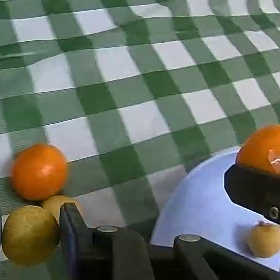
- Could you tell me how far apart the spot at pixel (9, 101) and the small yellow-green round fruit at pixel (30, 235) really are (inches)?
- About 6.6 inches.
- Is the spot at pixel (38, 98) or the small yellow-green round fruit at pixel (30, 235) the nearer one?
- The small yellow-green round fruit at pixel (30, 235).
- Distance of the spot at pixel (245, 215) relative to the spot at pixel (26, 156) (inches)?
- About 6.8 inches.
